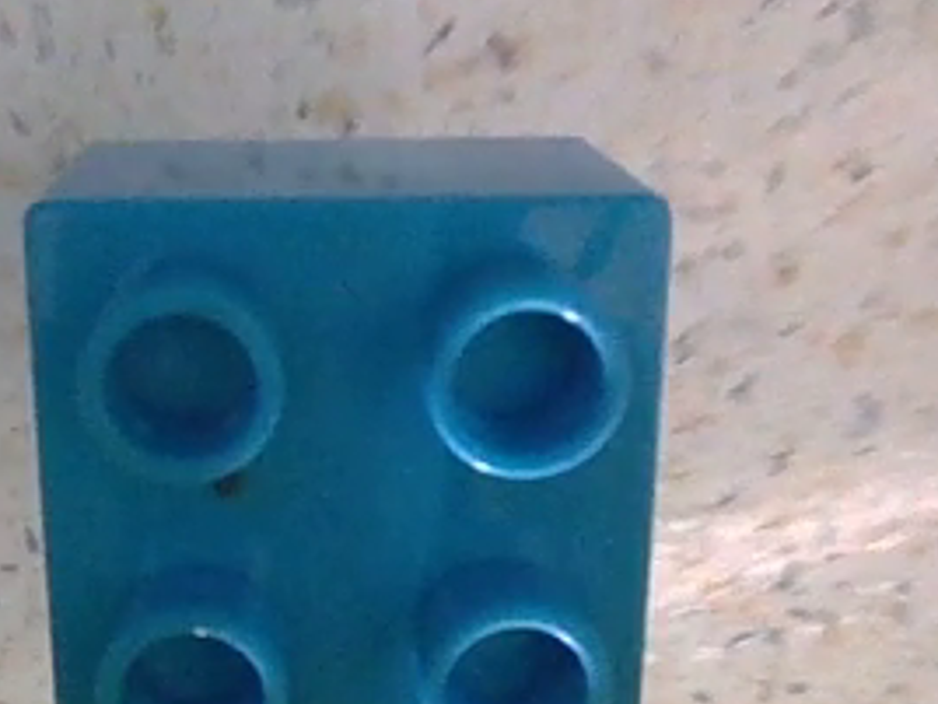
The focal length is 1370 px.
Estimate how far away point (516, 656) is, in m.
0.070
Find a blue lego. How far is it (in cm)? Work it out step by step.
Pixel: (351, 369)
Edge pixels: (54, 647), (642, 647)
Apparent size = 642 − 54 = 588 px
True size ≈ 3.0 cm
Depth = focal length × true size ÷ apparent size = 1370 × 3.0 ÷ 588 = 7.0 cm
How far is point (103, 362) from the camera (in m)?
0.062
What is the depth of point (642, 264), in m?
0.066
